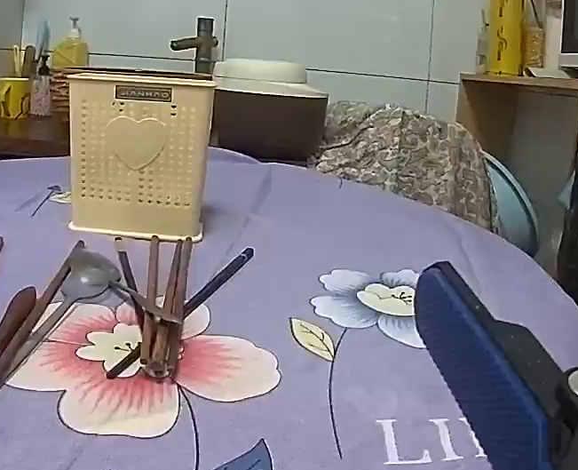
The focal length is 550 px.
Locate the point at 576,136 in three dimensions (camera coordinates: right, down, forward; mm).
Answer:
(713, -198, 1194)

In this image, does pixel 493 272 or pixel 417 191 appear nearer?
pixel 493 272

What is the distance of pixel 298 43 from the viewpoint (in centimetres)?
143.6

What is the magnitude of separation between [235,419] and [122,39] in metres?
1.350

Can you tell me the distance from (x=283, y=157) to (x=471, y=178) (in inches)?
15.67

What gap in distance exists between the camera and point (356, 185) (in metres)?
0.806

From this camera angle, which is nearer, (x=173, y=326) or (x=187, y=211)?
(x=173, y=326)

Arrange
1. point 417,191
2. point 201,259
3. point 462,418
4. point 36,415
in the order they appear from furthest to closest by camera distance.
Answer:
point 417,191
point 201,259
point 462,418
point 36,415

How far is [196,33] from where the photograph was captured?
4.596ft

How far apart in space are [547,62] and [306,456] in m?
1.233

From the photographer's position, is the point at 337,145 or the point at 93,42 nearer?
the point at 337,145

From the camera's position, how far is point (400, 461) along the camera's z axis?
0.821 ft

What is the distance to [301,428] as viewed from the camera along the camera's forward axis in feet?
0.898

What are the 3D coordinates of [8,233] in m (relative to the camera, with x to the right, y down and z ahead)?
(-0.265, 0.007, 0.474)

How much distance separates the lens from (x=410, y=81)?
1494mm

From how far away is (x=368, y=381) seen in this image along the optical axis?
1.060 feet

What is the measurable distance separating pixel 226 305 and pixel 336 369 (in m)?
0.109

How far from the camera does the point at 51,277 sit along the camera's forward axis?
0.404m

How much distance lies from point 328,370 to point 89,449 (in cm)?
15.3

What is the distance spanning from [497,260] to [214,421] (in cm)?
37.1

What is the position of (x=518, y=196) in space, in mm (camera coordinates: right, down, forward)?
(560, -67, 1245)

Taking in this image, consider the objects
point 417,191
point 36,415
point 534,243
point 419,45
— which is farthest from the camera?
point 419,45

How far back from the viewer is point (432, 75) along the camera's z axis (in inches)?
58.83
